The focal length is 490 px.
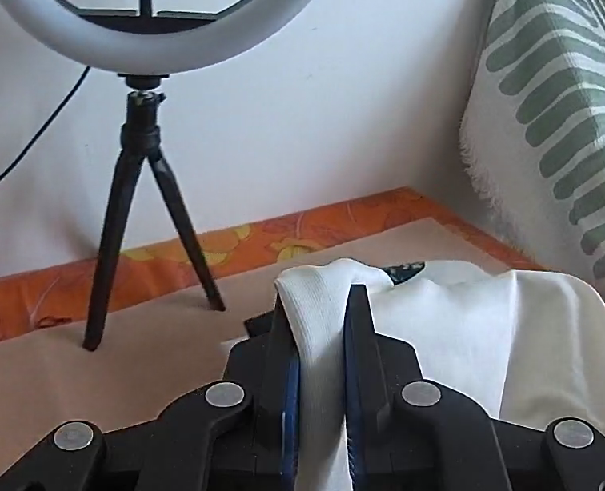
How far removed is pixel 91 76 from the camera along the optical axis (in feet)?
1.230

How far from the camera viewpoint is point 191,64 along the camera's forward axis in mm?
306

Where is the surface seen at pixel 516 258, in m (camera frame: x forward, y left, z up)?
(0.622, -0.288, -0.025)

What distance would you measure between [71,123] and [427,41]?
0.475 metres

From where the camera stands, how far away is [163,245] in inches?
20.31

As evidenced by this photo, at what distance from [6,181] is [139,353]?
18.9cm

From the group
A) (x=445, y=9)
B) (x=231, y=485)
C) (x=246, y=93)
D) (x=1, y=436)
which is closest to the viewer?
(x=231, y=485)

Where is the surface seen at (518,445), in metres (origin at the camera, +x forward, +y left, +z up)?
(0.071, -0.035, -0.034)

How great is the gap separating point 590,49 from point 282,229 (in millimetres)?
568

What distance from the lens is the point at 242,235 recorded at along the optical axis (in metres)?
0.565

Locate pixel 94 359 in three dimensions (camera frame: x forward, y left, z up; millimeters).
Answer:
(364, 166, -96)

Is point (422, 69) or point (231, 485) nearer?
point (231, 485)

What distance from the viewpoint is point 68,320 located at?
394 millimetres

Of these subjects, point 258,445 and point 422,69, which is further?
point 422,69

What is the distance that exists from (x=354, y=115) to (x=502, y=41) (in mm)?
257

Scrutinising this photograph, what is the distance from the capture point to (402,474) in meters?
0.070

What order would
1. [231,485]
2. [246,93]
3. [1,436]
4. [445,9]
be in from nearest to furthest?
[231,485], [1,436], [246,93], [445,9]

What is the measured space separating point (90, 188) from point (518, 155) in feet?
1.863

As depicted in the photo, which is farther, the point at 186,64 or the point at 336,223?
the point at 336,223

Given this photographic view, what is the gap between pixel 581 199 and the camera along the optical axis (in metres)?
0.615

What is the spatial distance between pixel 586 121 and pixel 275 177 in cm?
43.6

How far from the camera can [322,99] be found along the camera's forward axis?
1.827ft

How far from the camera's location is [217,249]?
52.9 cm
